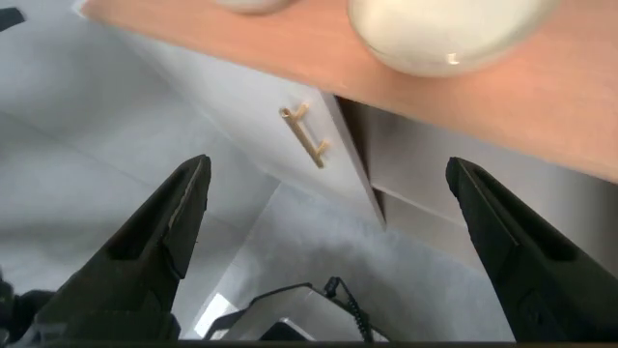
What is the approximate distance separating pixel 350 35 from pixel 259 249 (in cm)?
92.5

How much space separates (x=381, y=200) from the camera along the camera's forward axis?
0.861 metres

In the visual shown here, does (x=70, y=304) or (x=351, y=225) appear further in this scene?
(x=351, y=225)

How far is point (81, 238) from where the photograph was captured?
63.9 cm

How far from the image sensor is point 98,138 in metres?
0.584

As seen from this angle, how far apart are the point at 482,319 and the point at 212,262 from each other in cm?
79.1

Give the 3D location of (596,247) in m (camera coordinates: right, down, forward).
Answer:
(0.417, 0.111, 0.456)

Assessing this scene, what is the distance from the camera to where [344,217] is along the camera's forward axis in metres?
1.029

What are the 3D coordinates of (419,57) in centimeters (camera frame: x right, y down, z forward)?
(8.0, -8.3, 23.0)

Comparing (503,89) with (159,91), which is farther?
(159,91)

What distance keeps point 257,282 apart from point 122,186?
1.833 feet

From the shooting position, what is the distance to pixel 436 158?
1.931ft

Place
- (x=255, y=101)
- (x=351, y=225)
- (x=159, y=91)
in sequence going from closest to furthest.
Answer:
(x=255, y=101) < (x=159, y=91) < (x=351, y=225)

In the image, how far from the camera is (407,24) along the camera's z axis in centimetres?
24.7

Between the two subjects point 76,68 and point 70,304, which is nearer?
point 70,304

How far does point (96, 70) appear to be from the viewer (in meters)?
0.535

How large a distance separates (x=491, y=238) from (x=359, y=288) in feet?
2.966

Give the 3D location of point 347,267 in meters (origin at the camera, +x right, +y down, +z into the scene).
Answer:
(0.117, 0.293, 0.968)

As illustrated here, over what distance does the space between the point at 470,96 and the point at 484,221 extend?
0.486 ft

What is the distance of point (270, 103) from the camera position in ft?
1.433

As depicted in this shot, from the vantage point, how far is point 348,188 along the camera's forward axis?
64.2 cm

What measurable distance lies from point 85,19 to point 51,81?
11.1 centimetres

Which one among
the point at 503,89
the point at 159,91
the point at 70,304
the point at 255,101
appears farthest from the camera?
the point at 159,91
